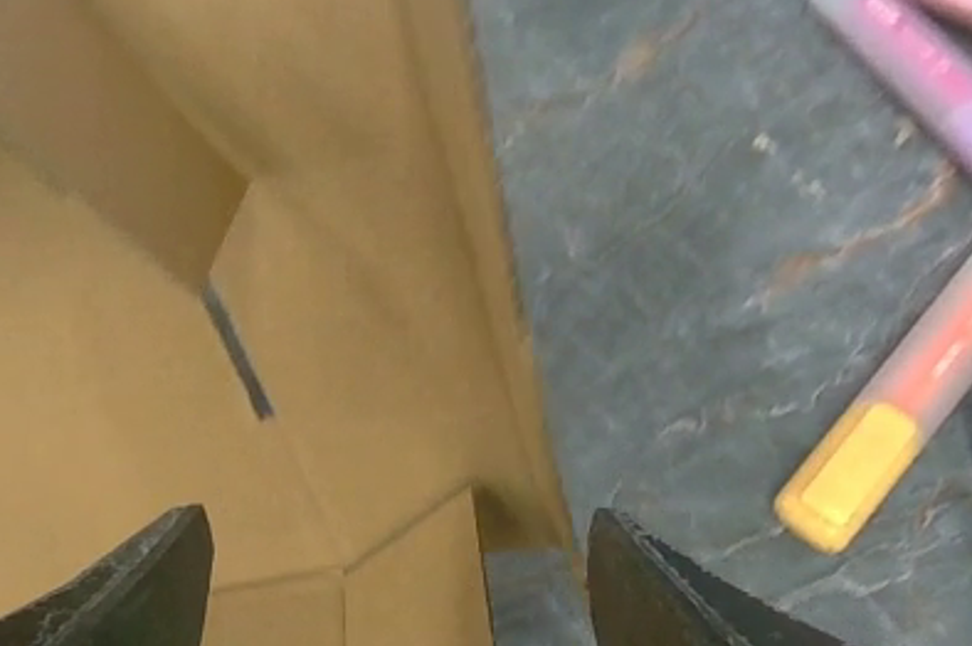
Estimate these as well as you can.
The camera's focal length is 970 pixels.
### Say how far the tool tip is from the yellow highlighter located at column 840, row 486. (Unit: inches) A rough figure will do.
Approx. 7 inches.

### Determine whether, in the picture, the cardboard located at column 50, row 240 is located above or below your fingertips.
Above.

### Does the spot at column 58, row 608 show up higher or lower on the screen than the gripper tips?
Lower.

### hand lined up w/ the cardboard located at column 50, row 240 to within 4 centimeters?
No.

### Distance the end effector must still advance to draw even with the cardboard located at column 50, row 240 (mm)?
Approx. 85 millimeters.

